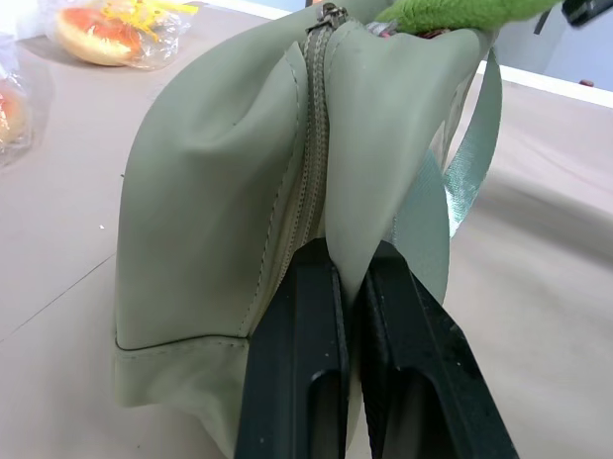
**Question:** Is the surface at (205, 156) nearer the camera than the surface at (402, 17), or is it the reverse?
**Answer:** surface at (205, 156)

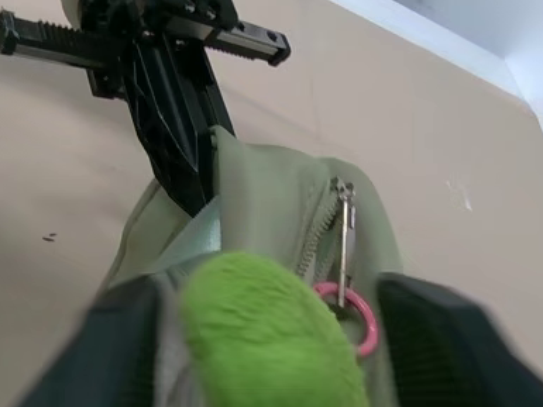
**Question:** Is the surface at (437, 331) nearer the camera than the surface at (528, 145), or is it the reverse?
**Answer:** surface at (437, 331)

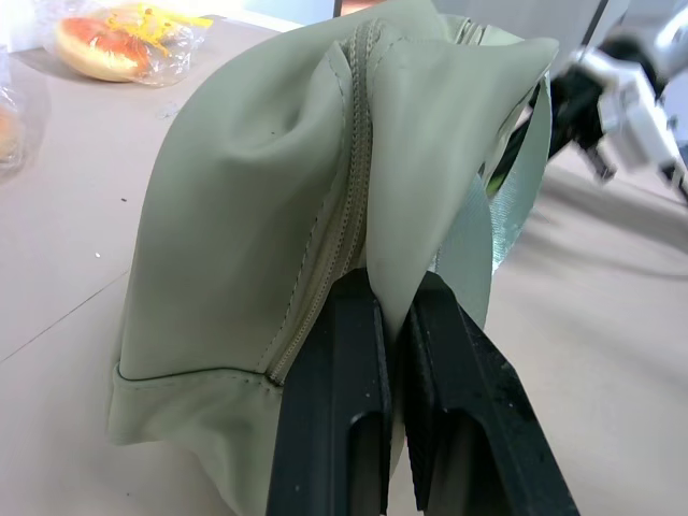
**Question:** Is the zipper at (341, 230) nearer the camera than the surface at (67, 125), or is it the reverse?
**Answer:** zipper at (341, 230)

